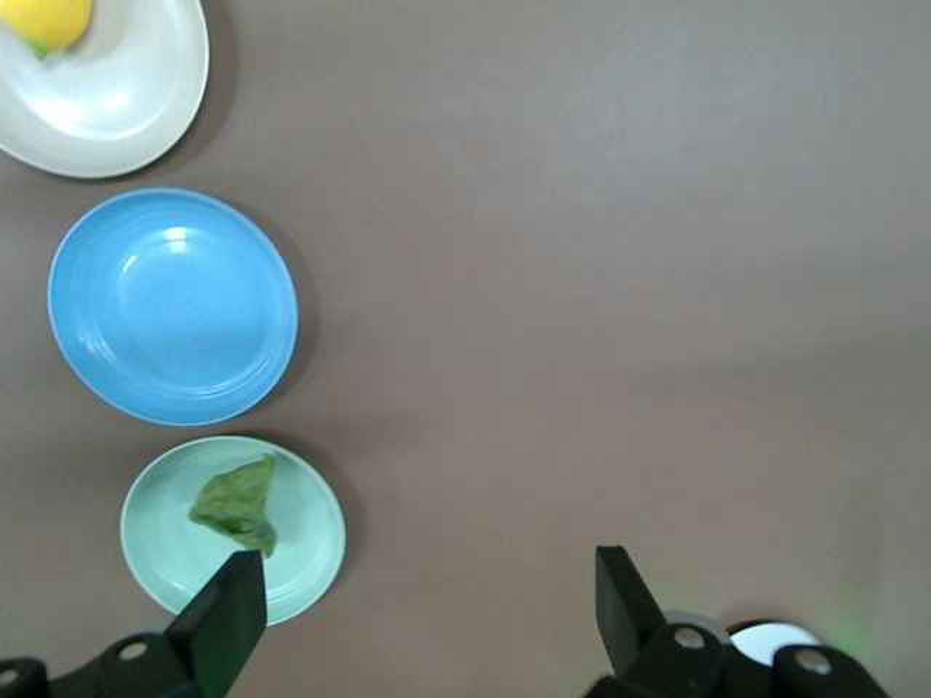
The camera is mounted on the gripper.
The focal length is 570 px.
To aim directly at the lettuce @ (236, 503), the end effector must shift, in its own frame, down.
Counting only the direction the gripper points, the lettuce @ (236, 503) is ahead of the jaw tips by 12 inches.
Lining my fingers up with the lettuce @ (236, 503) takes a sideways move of 7 inches to the left.
